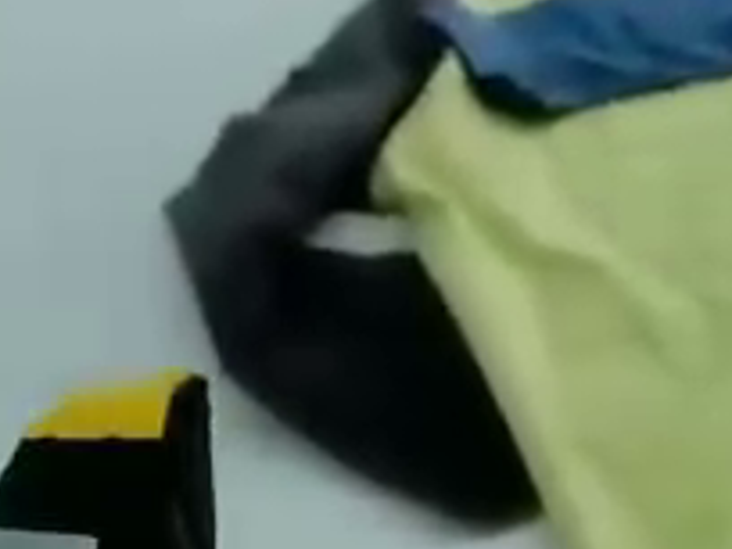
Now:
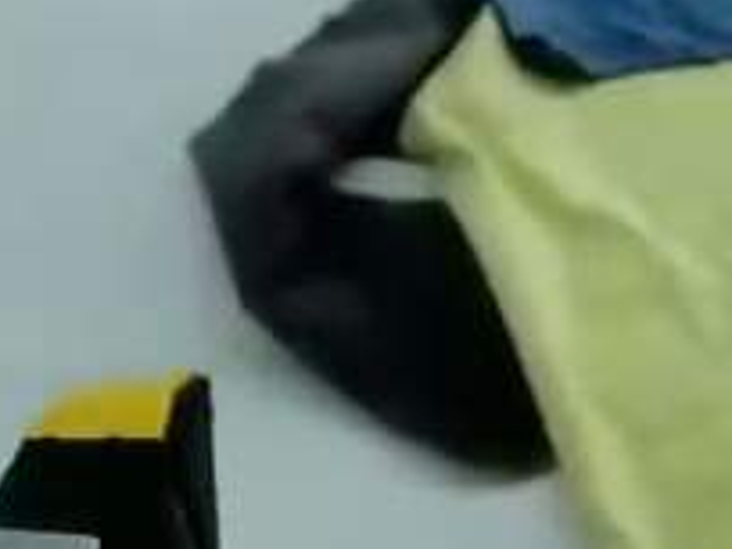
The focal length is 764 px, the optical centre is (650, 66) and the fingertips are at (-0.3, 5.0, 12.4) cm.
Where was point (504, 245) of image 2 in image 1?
[476, 293]
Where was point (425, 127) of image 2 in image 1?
[393, 178]
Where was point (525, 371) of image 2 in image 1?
[505, 418]
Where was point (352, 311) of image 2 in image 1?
[331, 370]
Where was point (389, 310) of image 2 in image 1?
[367, 366]
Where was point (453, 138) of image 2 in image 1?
[422, 186]
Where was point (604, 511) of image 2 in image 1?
out of view
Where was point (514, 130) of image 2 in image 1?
[482, 174]
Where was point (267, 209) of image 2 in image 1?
[243, 271]
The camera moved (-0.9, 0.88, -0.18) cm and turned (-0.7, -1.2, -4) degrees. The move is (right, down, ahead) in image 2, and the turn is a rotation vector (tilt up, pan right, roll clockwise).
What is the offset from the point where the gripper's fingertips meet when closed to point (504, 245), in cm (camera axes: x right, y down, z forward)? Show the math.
Same point in image 1: (476, 293)
Lens distortion: too large to triangulate
Depth ≈ 24.3 cm
Right of the camera ≈ -4.8 cm
Down from the camera ≈ 5.9 cm
From the fingertips = (right, down, depth) - fingertips = (-4.8, 5.9, 24.3) - (-0.3, 5.0, 12.4) = (-4.5, 0.9, 11.9) cm
Would the fingertips close on that exact spot? no
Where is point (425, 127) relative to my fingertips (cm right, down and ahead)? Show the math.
Same point in image 1: (393, 178)
Lens distortion: too large to triangulate
Depth ≈ 27.1 cm
Right of the camera ≈ -8.2 cm
Down from the camera ≈ 2.2 cm
From the fingertips = (right, down, depth) - fingertips = (-8.2, 2.2, 27.1) - (-0.3, 5.0, 12.4) = (-7.9, -2.8, 14.7) cm
Would the fingertips close on that exact spot? no
